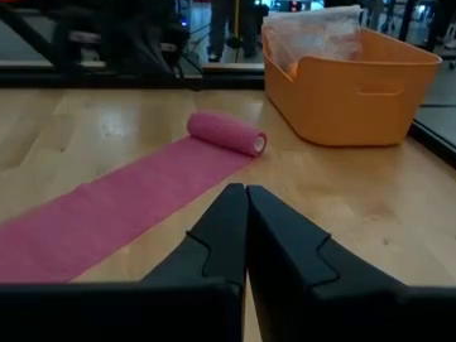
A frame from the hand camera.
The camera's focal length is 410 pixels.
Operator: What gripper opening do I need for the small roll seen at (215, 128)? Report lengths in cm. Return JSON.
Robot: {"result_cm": 3.8}
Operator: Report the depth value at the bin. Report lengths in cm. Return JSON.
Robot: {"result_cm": 50.3}
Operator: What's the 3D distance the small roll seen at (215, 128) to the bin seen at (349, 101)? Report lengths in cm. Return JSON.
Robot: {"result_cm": 16.8}
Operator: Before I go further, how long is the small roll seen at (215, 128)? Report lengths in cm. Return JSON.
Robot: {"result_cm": 10.4}
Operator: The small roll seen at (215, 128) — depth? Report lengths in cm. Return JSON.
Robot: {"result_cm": 51.7}
